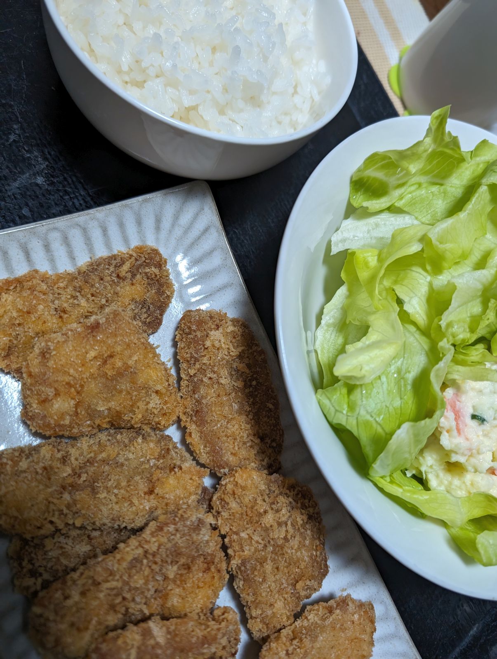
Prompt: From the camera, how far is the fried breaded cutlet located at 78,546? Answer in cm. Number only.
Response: 29.0

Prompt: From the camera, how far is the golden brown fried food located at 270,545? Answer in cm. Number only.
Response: 30.7

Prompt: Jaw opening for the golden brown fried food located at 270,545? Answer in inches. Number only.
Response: 1.6

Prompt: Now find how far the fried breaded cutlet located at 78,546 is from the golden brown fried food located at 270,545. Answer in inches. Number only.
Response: 3.2

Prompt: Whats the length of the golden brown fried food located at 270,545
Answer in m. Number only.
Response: 0.068

